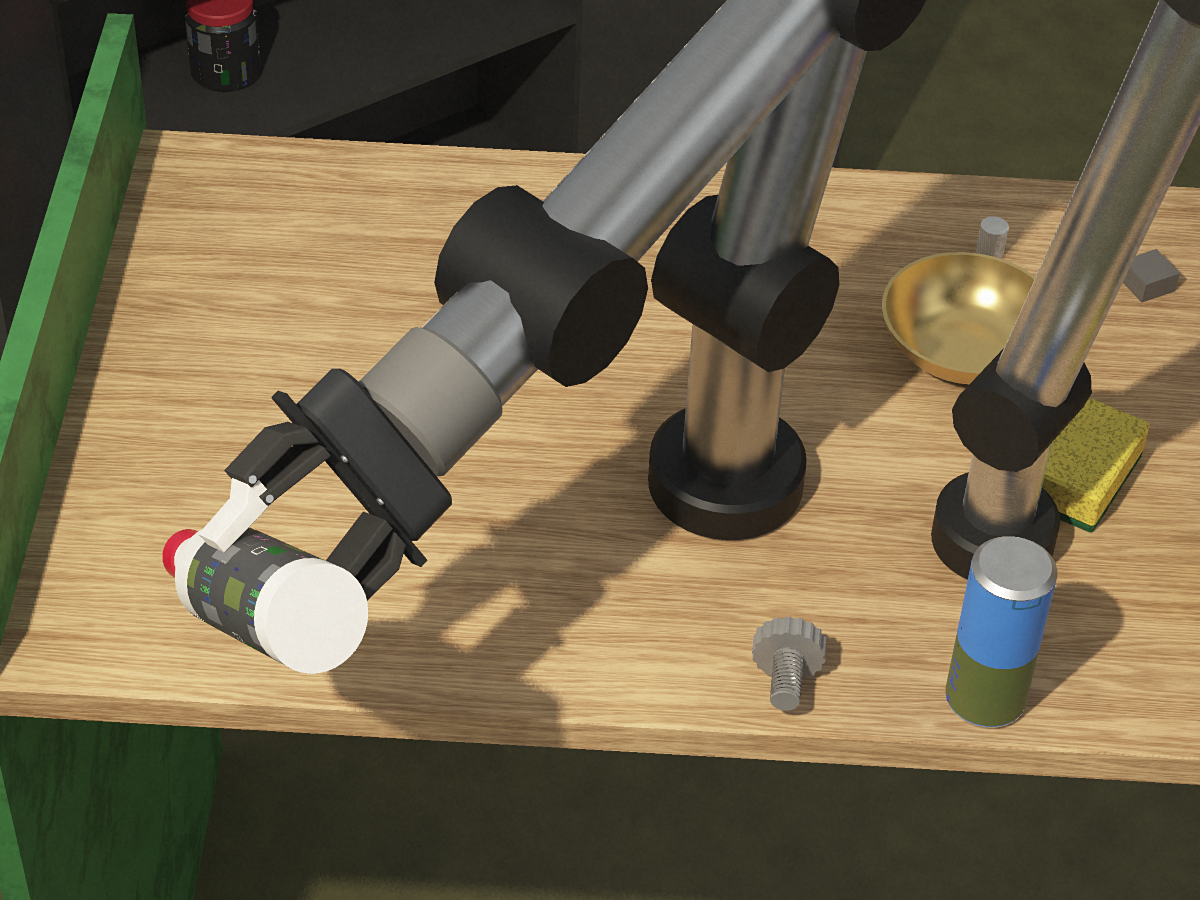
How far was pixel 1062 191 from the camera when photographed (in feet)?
6.64

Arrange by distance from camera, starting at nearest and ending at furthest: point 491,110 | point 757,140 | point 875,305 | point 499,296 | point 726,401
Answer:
point 499,296
point 757,140
point 726,401
point 875,305
point 491,110

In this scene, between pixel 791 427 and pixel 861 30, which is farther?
pixel 791 427

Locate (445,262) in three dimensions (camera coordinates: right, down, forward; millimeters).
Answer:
(-88, -107, 1439)

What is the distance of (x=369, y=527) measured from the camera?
141.3 centimetres

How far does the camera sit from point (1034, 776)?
265.0 centimetres

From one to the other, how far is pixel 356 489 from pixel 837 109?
0.39 meters

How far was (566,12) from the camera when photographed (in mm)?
3064

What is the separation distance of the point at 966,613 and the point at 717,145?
34.5 cm

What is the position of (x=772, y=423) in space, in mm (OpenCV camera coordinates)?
(117, -18, 1714)

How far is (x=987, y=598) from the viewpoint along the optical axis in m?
1.56

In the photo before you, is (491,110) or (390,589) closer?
(390,589)

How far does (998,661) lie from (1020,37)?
2.12 meters

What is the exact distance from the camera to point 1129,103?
1431 mm

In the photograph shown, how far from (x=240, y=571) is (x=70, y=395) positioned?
53.8 centimetres

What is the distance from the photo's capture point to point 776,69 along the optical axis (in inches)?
57.95

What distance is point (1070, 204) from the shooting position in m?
1.51
